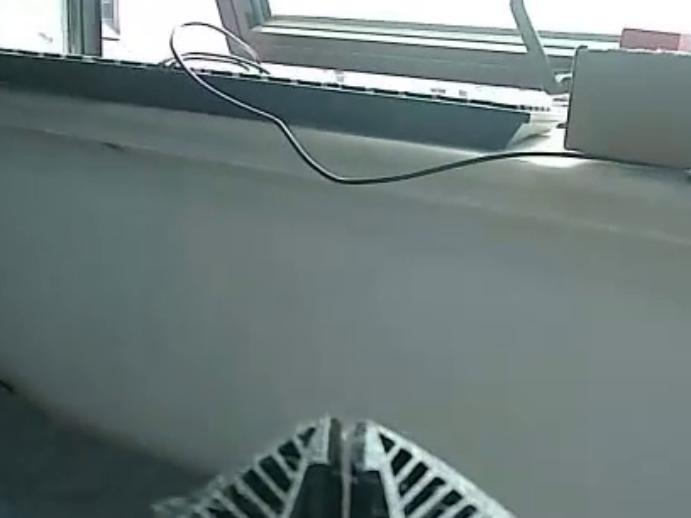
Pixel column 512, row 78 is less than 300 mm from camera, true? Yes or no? no
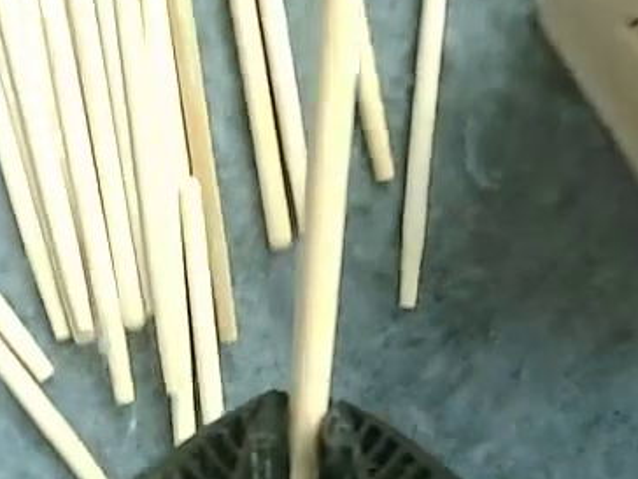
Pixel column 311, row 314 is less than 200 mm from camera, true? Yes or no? yes
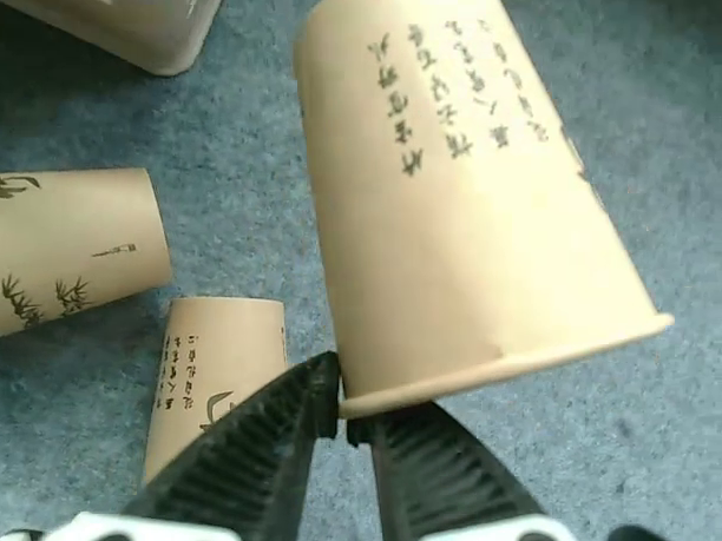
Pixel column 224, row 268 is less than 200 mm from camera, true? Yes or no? no
